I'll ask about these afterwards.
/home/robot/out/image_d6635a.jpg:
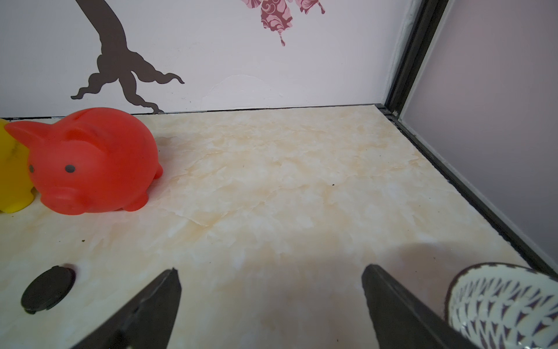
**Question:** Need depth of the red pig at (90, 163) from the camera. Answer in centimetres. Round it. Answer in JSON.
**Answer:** {"answer_cm": 19}

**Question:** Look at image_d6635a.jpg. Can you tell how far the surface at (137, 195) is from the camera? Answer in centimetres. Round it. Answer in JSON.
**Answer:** {"answer_cm": 24}

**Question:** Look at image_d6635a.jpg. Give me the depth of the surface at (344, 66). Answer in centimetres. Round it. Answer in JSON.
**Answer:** {"answer_cm": 45}

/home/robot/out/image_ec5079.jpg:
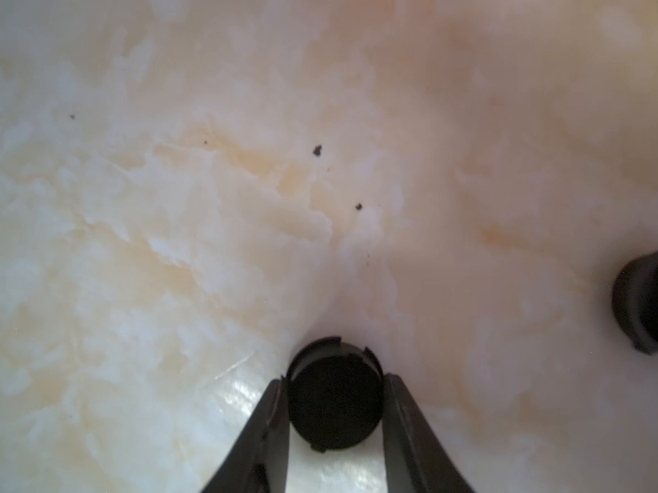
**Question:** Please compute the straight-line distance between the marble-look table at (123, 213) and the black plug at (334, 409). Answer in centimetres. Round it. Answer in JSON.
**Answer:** {"answer_cm": 10}

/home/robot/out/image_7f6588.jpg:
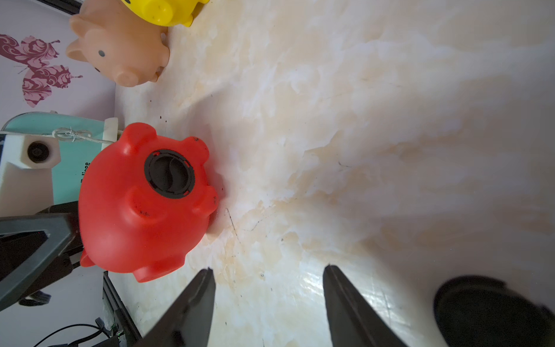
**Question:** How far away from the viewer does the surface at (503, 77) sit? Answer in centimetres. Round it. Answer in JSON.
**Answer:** {"answer_cm": 8}

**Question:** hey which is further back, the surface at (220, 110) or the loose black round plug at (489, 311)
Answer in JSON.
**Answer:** {"answer": "surface at (220, 110)"}

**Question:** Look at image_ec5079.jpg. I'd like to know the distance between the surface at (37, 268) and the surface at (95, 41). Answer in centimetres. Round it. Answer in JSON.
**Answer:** {"answer_cm": 9}

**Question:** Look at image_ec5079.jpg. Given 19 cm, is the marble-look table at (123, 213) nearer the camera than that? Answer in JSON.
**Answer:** {"answer": true}

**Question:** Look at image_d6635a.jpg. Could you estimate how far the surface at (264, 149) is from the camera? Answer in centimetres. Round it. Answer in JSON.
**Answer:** {"answer_cm": 34}

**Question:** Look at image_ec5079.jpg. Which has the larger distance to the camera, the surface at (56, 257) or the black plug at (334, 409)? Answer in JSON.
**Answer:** {"answer": "surface at (56, 257)"}

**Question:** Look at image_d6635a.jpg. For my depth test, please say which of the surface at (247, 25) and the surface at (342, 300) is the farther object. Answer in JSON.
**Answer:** {"answer": "surface at (247, 25)"}

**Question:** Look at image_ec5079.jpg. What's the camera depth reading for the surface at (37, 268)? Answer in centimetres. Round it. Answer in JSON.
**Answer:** {"answer_cm": 11}

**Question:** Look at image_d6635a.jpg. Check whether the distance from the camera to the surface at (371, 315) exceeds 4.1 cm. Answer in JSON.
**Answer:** {"answer": true}

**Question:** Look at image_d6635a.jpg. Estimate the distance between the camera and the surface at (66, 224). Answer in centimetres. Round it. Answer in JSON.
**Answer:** {"answer_cm": 23}

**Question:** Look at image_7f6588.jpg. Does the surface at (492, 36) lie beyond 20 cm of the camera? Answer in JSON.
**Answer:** {"answer": false}

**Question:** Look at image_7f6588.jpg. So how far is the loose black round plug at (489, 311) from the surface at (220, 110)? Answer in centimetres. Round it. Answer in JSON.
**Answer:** {"answer_cm": 22}

